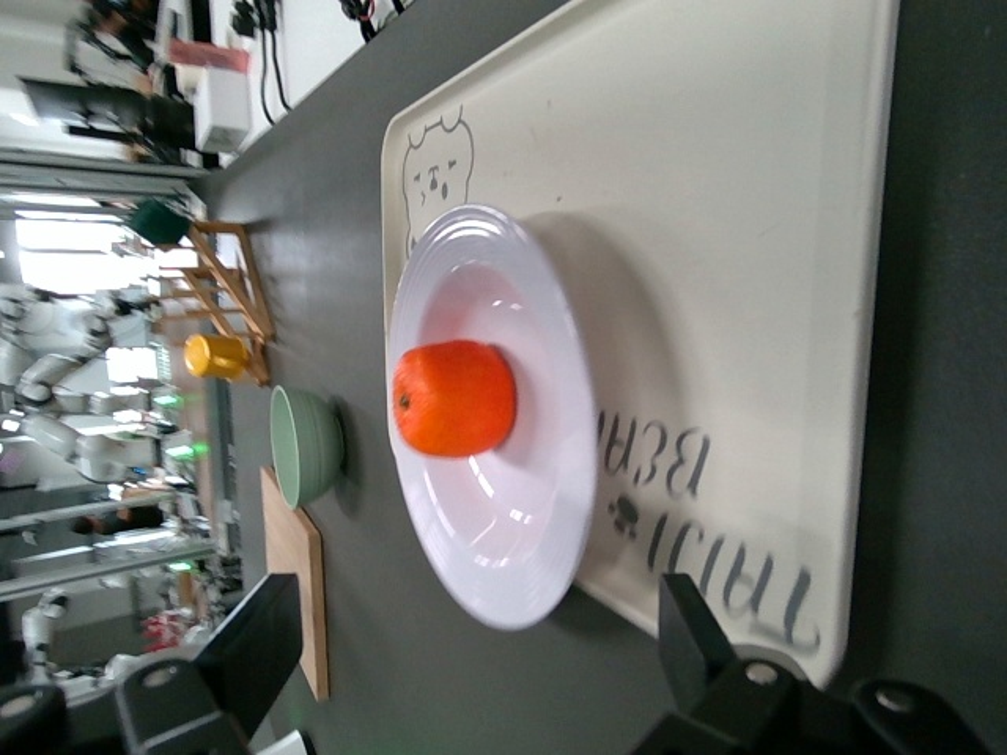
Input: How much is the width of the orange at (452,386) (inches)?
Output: 2.7in.
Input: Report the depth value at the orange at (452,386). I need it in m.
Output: 0.319m.
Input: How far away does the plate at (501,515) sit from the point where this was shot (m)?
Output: 0.353m.
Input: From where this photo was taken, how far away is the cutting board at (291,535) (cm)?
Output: 85.6cm.
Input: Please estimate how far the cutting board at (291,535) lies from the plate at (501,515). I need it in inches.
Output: 23.7in.
